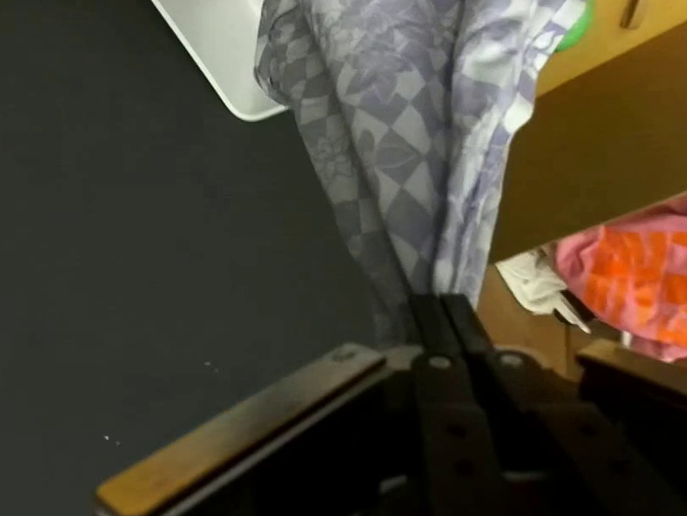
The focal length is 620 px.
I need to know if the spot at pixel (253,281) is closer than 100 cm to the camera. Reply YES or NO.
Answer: YES
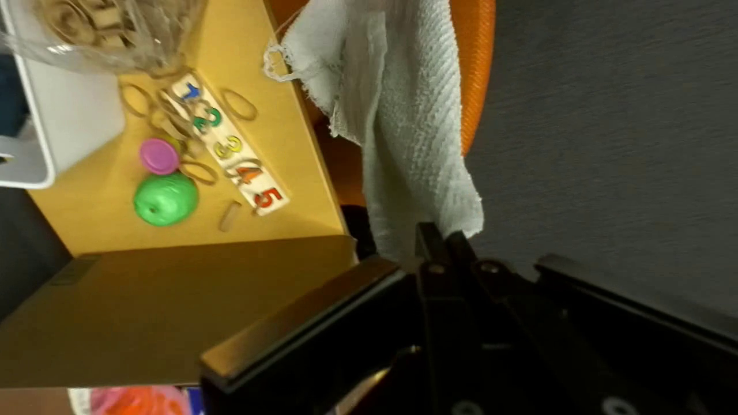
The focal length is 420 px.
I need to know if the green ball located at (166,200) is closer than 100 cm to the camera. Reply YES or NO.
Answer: YES
